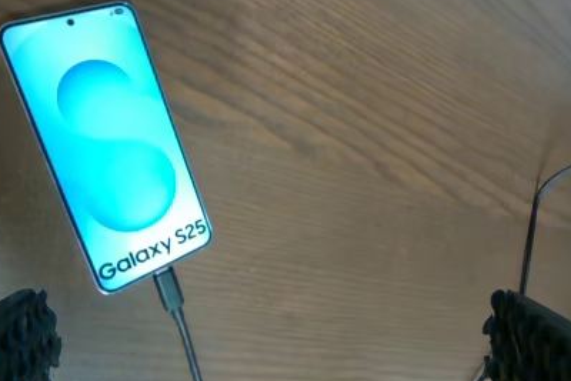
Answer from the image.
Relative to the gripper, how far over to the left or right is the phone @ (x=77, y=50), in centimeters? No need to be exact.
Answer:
Left by 10 cm
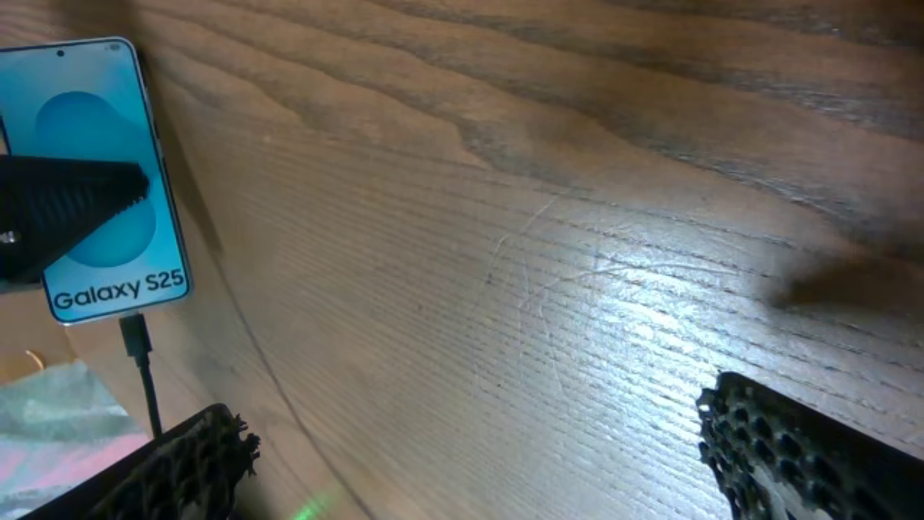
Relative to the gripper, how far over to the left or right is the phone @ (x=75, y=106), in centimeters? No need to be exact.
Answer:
Left by 20 cm
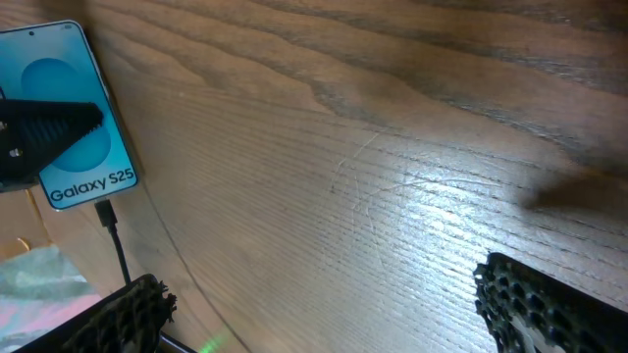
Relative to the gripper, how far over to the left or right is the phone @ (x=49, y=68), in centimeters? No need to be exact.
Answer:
Left by 21 cm
